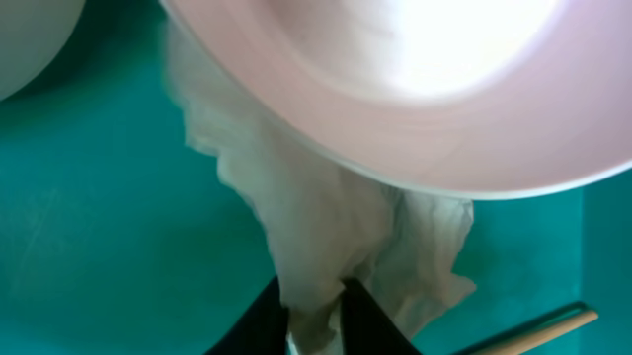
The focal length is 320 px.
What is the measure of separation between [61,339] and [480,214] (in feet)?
0.48

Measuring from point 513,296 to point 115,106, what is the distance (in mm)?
152

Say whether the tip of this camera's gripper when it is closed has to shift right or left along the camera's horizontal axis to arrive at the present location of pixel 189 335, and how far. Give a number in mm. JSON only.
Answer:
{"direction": "left", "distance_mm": 43}

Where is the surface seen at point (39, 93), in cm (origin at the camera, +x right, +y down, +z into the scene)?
(-7.3, -2.2, 8.3)

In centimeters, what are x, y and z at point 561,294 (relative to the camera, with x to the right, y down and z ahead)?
(9.7, 4.6, 12.7)

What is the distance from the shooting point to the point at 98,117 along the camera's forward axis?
87 mm

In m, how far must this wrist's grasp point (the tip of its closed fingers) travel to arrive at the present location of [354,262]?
0.01

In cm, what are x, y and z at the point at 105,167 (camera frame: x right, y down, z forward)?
(-6.1, -0.3, 9.1)

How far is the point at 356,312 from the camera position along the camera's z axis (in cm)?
7.6

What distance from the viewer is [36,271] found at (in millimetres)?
97

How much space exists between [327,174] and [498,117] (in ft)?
0.15

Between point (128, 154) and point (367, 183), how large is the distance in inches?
2.71

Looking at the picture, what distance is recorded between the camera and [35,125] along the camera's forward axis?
85 mm

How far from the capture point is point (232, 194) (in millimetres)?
98

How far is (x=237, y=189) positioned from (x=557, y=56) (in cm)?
9.3

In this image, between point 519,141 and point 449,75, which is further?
point 449,75

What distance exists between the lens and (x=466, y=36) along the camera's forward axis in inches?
3.57

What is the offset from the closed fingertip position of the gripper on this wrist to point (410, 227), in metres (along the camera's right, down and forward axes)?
(0.030, -0.019, 0.004)

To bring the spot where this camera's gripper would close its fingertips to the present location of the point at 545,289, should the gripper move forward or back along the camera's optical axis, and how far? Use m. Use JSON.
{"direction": "forward", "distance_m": 0.030}

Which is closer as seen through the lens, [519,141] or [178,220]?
[519,141]

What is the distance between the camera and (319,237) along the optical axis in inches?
3.65

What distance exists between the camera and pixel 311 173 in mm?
89

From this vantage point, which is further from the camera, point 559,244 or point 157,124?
point 559,244

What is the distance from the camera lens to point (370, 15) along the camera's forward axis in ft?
0.28

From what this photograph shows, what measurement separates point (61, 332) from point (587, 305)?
0.629 feet

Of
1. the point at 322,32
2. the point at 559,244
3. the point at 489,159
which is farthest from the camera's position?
the point at 559,244

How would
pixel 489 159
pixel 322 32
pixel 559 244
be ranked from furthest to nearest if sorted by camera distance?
pixel 559 244 → pixel 322 32 → pixel 489 159
